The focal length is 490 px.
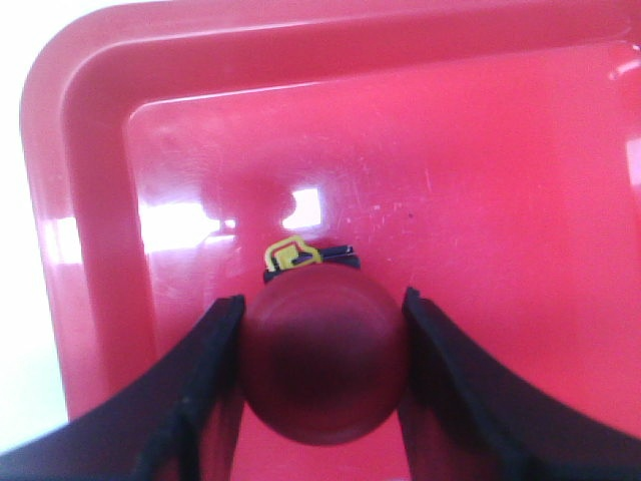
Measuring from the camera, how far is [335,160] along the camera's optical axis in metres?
0.20

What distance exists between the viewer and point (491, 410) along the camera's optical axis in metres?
0.07

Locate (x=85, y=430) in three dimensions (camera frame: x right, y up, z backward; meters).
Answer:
(-0.032, -0.029, -0.068)

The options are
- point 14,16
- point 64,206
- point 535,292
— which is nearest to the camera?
point 64,206

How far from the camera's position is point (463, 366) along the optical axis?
0.281 feet

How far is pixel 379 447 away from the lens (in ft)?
0.66

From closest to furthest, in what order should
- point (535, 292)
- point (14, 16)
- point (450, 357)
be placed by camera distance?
point (450, 357)
point (14, 16)
point (535, 292)

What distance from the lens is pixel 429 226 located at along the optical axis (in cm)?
20.4

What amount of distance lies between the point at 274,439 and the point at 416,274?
0.09 meters

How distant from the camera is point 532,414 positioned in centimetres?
7.1

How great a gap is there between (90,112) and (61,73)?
0.01m

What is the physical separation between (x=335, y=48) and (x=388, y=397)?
12.6 cm

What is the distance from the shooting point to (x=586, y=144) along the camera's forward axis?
0.21m

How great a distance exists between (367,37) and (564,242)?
0.391ft

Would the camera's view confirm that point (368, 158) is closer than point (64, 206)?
No

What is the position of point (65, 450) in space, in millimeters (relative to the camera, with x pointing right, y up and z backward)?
(-32, -29, -63)

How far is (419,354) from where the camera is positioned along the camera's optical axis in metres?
0.10

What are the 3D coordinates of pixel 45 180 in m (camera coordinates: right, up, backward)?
(-0.086, 0.012, -0.155)

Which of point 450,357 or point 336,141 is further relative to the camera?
point 336,141

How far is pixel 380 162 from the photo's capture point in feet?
0.66

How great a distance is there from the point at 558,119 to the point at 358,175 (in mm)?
89

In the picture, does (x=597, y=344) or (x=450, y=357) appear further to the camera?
(x=597, y=344)

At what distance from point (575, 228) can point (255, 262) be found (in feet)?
0.44
